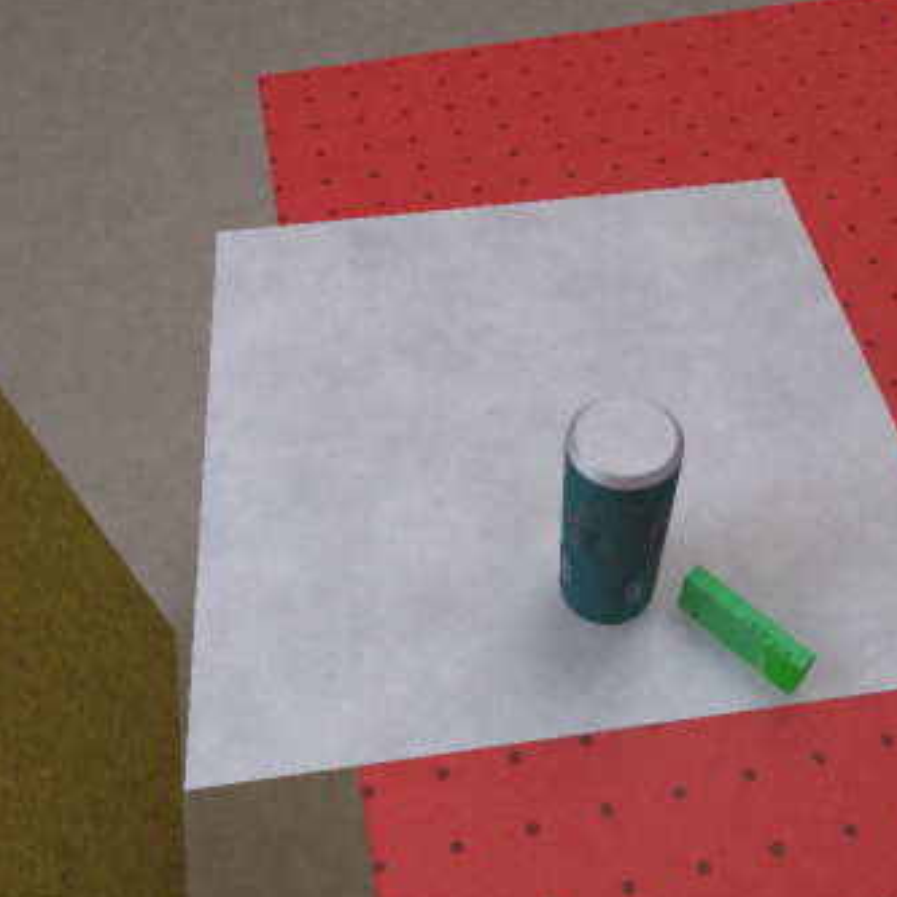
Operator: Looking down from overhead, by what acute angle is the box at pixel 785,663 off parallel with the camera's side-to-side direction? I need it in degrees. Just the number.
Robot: 48
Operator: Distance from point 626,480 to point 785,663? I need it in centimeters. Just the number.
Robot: 14
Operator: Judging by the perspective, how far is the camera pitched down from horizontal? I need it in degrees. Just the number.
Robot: 51
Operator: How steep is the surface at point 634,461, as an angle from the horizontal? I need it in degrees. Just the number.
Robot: 2
